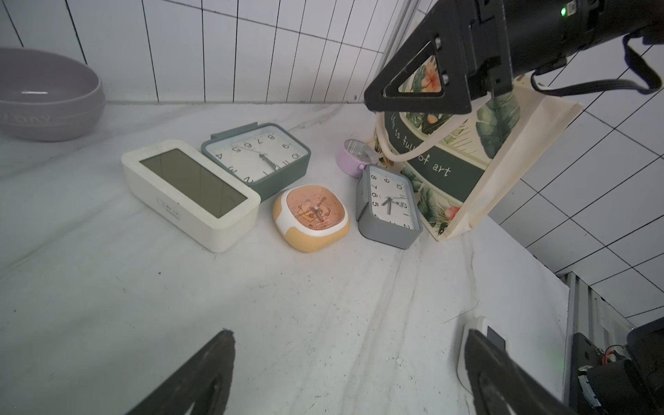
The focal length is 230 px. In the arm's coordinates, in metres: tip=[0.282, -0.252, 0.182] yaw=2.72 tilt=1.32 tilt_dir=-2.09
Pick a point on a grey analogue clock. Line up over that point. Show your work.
Grey analogue clock: at (386, 208)
Going straight down, the gripper lands at: (272, 413)
Gap right in the picture ≈ 0.121 m
Gap up in the picture ≈ 0.245 m
Picture right, in the arm's axes = (cos(yaw), sin(yaw)) = (cos(2.72), sin(2.72)) = (-0.912, 0.409)
Picture up, in the arm's axes = (-sin(yaw), cos(yaw)) = (-0.409, -0.912)
Move = gap right × picture right + gap up × picture up = 0.121 × (-0.912, 0.409) + 0.245 × (-0.409, -0.912) = (-0.211, -0.174) m
New position = tip + move = (0.282, -0.252) + (-0.211, -0.174) = (0.071, -0.426) m
Length of the move = √((-0.211)² + (-0.174)²) = 0.273 m
Lined up to begin with (within 0.02 m)? 0.273 ≥ 0.02, so no
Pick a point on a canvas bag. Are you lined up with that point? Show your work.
Canvas bag: at (467, 172)
Going straight down, the gripper lands at: (272, 413)
Gap right in the picture ≈ 0.225 m
Gap up in the picture ≈ 0.278 m
Picture right, in the arm's axes = (cos(yaw), sin(yaw)) = (cos(2.72), sin(2.72)) = (-0.912, 0.409)
Picture up, in the arm's axes = (-sin(yaw), cos(yaw)) = (-0.409, -0.912)
Move = gap right × picture right + gap up × picture up = 0.225 × (-0.912, 0.409) + 0.278 × (-0.409, -0.912) = (-0.319, -0.162) m
New position = tip + move = (0.282, -0.252) + (-0.319, -0.162) = (-0.037, -0.414) m
Length of the move = √((-0.319)² + (-0.162)²) = 0.358 m
Lined up (within 0.02 m)? 0.358 ≥ 0.02, so no
